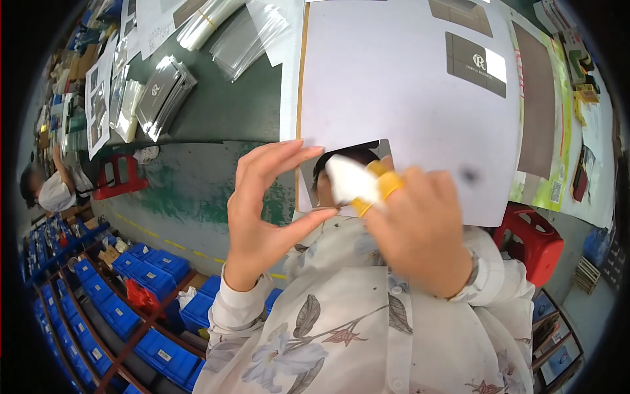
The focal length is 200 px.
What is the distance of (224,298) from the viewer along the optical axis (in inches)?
8.41

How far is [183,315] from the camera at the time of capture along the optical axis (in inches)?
34.43

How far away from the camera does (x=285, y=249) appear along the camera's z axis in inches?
7.41

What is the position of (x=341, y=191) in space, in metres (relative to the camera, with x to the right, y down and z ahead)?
(0.016, -0.009, 0.172)

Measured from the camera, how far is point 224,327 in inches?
9.07

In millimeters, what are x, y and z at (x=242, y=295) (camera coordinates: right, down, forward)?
(-99, 115, 212)

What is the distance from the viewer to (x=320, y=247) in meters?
0.337

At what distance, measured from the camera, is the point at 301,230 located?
0.187 m

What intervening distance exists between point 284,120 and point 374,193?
0.116 m

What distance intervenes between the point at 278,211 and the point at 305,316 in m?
0.151

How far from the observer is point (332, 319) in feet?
0.590

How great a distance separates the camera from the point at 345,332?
16.5cm

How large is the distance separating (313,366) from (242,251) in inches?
5.05

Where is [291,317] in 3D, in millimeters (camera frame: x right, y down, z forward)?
(-35, 129, 196)

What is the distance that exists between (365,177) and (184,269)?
5.420ft

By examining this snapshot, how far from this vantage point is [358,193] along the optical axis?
0.531 feet
